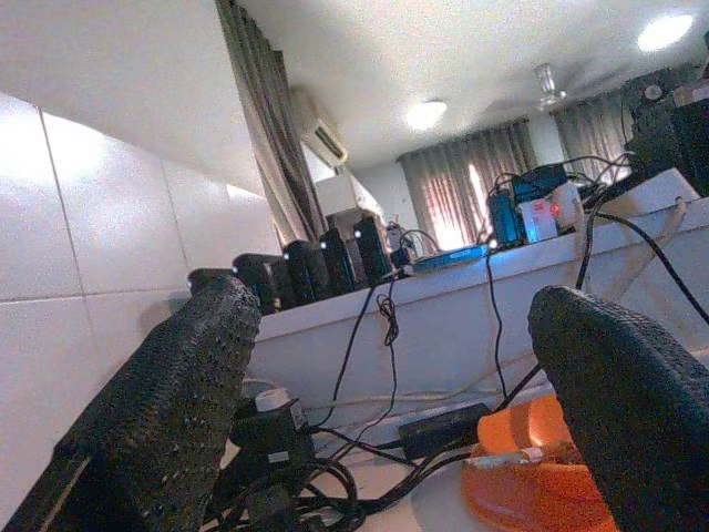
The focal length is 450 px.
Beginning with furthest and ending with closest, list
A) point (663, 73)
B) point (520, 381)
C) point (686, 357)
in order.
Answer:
point (663, 73), point (520, 381), point (686, 357)

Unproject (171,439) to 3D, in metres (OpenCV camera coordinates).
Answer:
(-0.027, 0.025, 0.065)

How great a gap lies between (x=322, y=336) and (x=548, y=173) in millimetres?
414

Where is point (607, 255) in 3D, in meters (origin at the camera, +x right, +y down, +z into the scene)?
(0.332, -0.017, 0.594)

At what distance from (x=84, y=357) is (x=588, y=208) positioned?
2.312 feet

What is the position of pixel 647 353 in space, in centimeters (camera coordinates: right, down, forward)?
(4.3, 1.2, 6.6)

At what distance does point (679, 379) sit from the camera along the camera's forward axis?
60 millimetres

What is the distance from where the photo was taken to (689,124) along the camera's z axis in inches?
26.67

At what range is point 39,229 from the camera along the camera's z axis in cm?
55.1

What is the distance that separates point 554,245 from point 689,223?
167mm

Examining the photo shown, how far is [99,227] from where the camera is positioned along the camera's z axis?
2.136ft

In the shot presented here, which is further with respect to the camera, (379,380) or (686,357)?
(379,380)

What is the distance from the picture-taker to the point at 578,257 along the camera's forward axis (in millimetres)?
591

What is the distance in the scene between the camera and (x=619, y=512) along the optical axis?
7.1cm

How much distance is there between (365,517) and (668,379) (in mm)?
482

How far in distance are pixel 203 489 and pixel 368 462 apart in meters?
0.582

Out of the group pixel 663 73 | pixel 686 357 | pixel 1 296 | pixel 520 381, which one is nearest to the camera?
pixel 686 357

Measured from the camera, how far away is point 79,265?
1.963ft

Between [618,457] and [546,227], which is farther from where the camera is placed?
[546,227]

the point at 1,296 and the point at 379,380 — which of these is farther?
the point at 379,380

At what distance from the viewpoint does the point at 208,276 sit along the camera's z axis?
0.748m

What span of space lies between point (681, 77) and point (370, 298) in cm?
67.3

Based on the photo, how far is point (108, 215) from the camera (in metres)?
0.676
